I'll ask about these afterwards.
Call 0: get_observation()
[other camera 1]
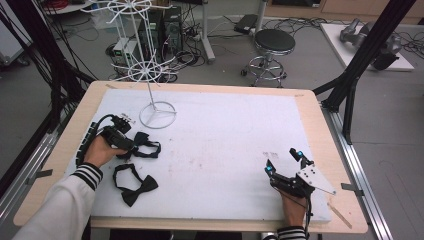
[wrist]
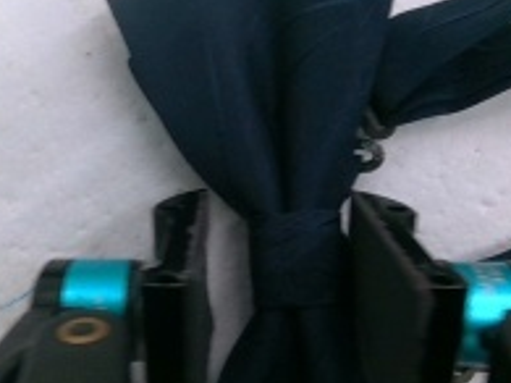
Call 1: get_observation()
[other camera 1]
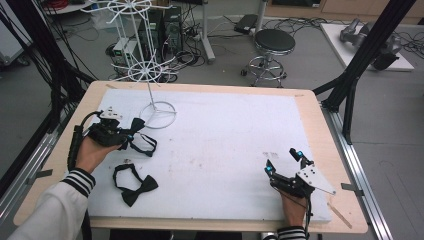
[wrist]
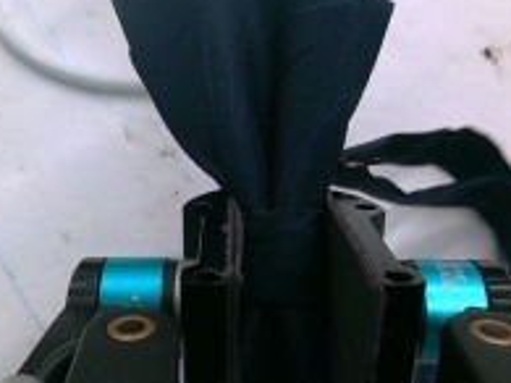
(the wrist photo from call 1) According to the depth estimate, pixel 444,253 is 6.7 inches from the camera.
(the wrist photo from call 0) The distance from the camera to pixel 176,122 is 3.7 inches.
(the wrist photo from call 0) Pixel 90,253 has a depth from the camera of 4.4 inches.
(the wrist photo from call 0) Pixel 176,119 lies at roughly 3.7 inches from the camera.
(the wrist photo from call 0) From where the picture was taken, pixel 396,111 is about 3.8 inches away.
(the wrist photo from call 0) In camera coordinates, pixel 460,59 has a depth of 3.8 inches.
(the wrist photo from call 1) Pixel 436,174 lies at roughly 7.2 inches from the camera.
